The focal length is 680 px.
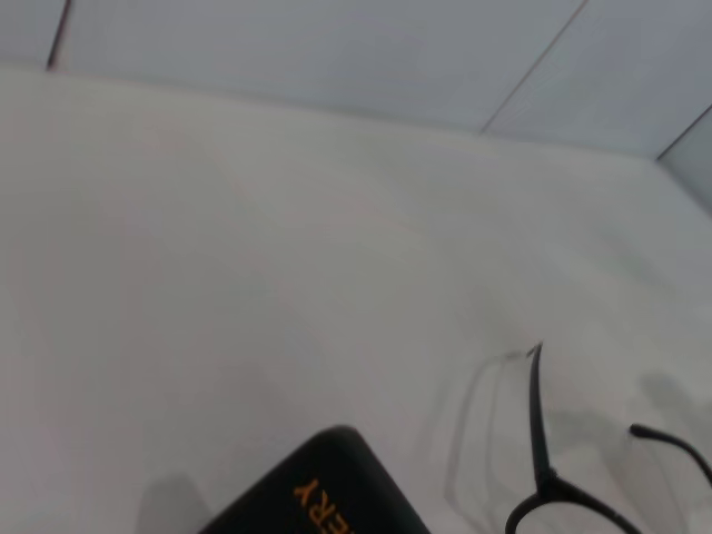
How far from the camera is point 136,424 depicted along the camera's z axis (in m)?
0.281

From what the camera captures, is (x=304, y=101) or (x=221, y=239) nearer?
(x=221, y=239)

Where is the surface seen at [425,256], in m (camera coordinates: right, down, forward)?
(0.053, -0.009, 0.466)

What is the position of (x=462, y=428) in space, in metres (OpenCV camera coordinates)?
(0.062, 0.086, 0.369)

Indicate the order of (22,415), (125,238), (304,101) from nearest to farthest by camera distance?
(22,415)
(125,238)
(304,101)

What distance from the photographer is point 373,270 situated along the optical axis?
1.398 feet

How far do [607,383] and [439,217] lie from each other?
0.543 feet

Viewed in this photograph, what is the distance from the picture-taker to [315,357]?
353 mm

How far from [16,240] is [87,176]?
0.204 feet

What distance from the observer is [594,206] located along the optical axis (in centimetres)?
67.3

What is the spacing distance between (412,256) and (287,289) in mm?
113

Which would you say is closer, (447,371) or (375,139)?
(447,371)

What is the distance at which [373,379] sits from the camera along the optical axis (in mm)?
361

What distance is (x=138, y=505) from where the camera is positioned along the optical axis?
0.852ft

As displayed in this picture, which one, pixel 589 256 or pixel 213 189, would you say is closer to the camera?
pixel 213 189

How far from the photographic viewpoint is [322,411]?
33.1 cm

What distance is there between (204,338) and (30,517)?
4.35 inches

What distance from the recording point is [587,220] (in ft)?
2.099

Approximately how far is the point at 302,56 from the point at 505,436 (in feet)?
0.939

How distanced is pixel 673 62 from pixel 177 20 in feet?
1.781

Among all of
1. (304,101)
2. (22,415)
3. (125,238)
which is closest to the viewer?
(22,415)

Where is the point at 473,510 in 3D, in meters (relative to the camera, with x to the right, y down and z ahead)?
(0.061, 0.118, 0.336)

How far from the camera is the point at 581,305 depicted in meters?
0.522
